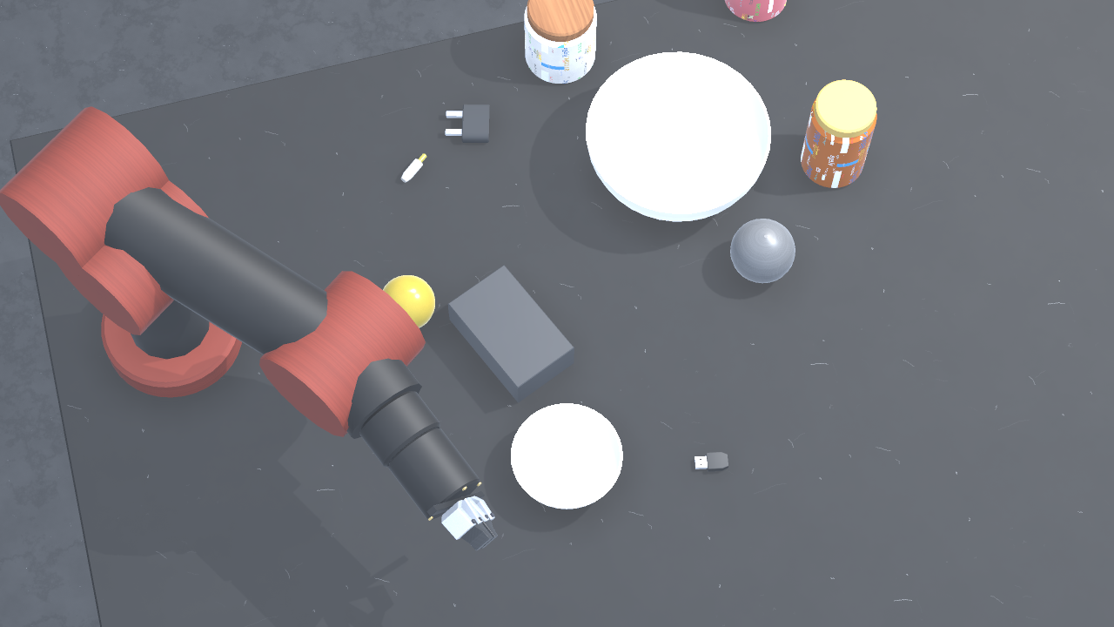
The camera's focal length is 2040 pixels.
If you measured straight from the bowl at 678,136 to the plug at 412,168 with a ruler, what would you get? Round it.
0.3 m
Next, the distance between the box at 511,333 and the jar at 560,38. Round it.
0.3 m
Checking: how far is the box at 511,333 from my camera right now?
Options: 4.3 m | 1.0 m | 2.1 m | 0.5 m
2.1 m
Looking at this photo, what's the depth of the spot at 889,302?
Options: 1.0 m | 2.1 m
2.1 m
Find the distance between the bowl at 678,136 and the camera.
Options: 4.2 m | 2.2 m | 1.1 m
2.2 m
